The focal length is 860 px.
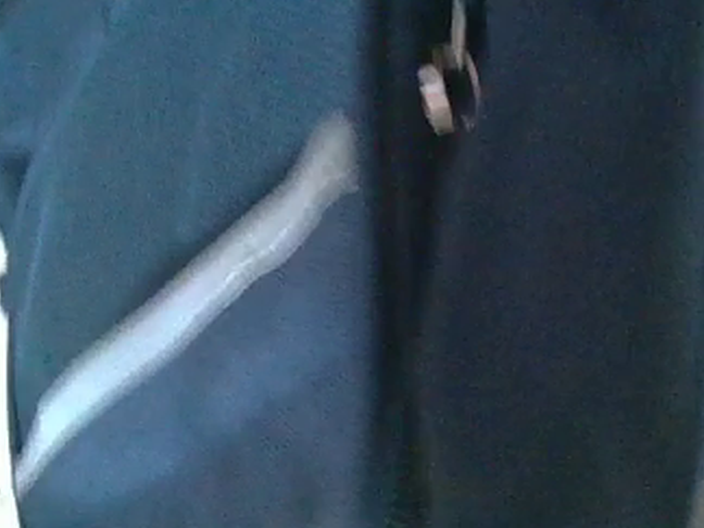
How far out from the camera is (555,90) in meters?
0.097

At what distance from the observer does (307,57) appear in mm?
147

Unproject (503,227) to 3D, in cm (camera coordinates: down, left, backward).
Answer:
(-0.4, -1.7, -9.7)

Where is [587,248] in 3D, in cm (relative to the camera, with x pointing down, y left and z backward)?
(-0.2, -2.6, -9.2)

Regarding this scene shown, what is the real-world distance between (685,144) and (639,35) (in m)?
0.014

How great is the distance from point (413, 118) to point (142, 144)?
0.298ft

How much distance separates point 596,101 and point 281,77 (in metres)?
0.073

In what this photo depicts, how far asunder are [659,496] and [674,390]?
0.44 inches

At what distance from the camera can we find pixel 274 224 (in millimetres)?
155

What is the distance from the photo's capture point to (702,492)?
0.586 ft

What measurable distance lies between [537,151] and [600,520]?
0.135 ft

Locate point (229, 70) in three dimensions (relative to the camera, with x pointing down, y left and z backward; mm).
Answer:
(-37, 23, -170)

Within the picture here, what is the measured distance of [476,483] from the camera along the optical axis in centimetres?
9.1

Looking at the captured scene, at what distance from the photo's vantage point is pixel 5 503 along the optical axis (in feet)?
1.768

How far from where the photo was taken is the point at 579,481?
0.286ft

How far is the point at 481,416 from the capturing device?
93 millimetres

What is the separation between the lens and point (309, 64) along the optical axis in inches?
5.75
